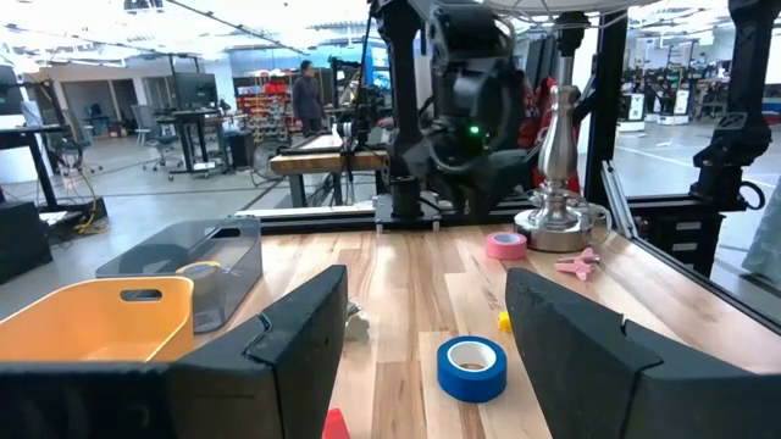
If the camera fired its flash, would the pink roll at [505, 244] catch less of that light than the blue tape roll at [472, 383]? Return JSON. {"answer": "yes"}
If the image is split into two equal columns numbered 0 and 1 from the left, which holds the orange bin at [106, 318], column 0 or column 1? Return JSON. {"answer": "column 0"}
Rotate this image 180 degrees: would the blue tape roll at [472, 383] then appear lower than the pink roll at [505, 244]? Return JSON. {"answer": "no"}
